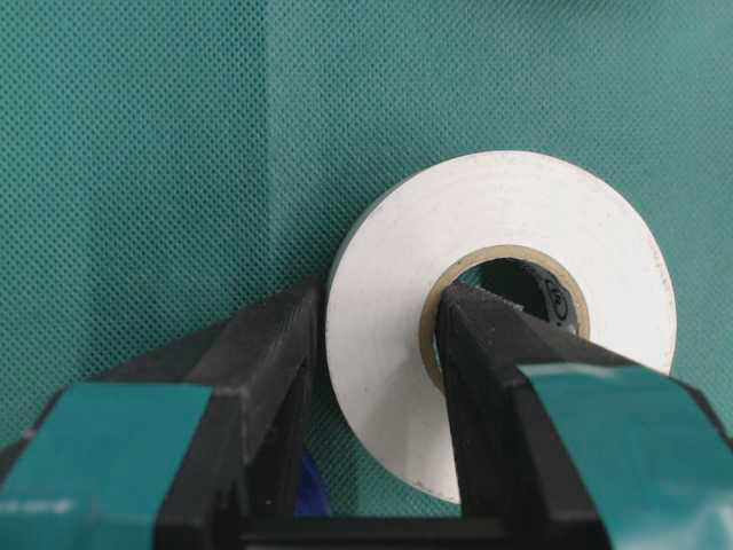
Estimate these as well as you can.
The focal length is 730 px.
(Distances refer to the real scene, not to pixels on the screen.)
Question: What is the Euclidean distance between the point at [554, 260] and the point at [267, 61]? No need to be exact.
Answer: ~8 centimeters

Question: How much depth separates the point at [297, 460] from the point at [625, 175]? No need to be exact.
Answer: Estimated 4 centimeters.

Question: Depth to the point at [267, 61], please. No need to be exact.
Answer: 16 centimeters or so.

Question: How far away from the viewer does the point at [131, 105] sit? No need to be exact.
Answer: Roughly 16 centimeters from the viewpoint.

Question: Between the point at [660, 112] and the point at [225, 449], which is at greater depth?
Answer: The point at [660, 112] is further away.

